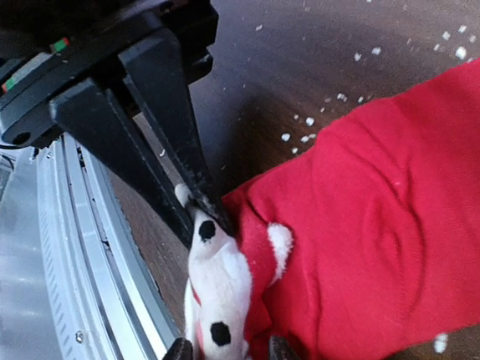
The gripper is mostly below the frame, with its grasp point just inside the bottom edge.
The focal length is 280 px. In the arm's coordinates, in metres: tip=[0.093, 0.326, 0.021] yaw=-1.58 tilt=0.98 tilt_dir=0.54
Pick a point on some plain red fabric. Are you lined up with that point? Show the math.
Plain red fabric: at (384, 205)
Where the gripper would land if it went straight down: (229, 350)
Offset right in the image ≈ 0.058 m
Offset up in the image ≈ 0.044 m
Image right, in the arm's axes = (cos(yaw), sin(yaw)) = (cos(-1.58), sin(-1.58)) = (-0.009, -1.000)
Image up, in the arm's axes = (-sin(yaw), cos(yaw)) = (1.000, -0.009)
Move = offset right * image right + offset up * image up = 0.058 * (-0.009, -1.000) + 0.044 * (1.000, -0.009) = (0.043, -0.058) m
Goal = tip + move = (0.093, 0.326) + (0.043, -0.058) = (0.136, 0.268) m
Length of the move = sqrt(0.043^2 + (-0.058)^2) = 0.072 m
Lined up (within 0.02 m)? 0.072 >= 0.02, so no
